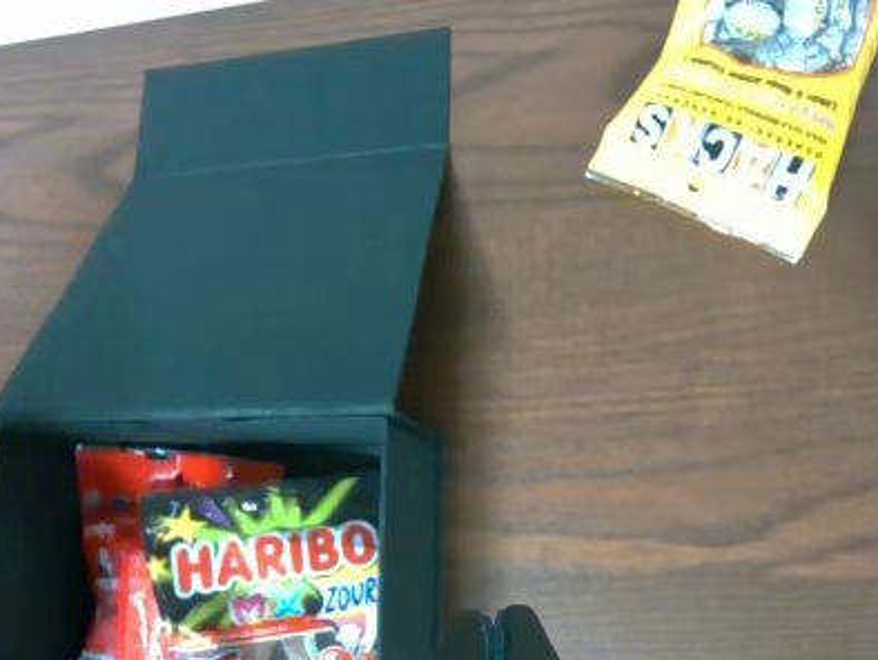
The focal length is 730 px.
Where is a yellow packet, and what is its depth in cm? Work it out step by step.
Pixel: (725, 137)
Endpoints: (661, 55), (844, 132)
Span in the image = √((844 - 661)² + (132 - 55)²) = 199 px
Physical span ≈ 9.8 cm
Distance from the camera = focal length · physical span / span in the image = 730 · 9.8 / 199 = 35.9 cm
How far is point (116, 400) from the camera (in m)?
0.324
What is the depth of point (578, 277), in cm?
37.6
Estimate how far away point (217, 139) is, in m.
0.438
